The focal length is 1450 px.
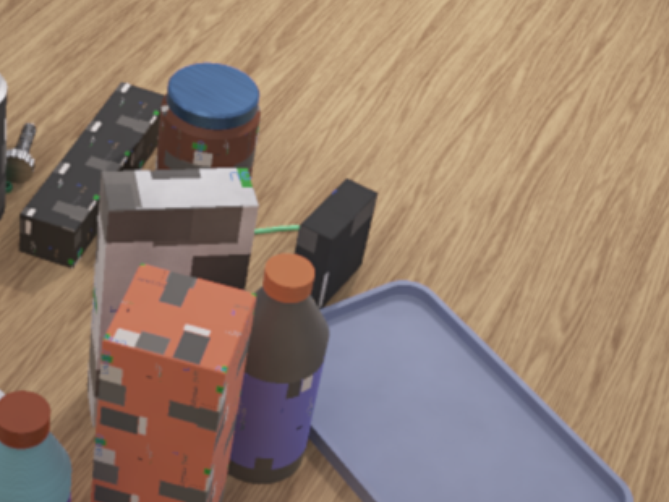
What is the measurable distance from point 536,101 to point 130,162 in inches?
16.08

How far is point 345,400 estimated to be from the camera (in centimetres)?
101.8

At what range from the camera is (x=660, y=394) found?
3.536 feet

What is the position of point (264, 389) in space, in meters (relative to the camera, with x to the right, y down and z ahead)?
(-0.043, 0.085, 0.895)

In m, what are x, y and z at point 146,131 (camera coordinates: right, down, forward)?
(-0.151, -0.095, 1.157)

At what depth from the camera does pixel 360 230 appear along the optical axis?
1086 mm

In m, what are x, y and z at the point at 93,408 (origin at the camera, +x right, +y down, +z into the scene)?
(-0.160, 0.105, 0.960)

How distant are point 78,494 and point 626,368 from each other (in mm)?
421

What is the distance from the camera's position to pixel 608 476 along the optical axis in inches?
39.15

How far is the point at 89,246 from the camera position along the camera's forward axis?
110.0cm

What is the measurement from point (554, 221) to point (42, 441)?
57.1 cm

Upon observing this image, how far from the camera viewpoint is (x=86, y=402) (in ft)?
3.226

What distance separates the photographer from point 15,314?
1.034m

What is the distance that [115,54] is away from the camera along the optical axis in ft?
4.251

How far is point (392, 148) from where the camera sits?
1.254m
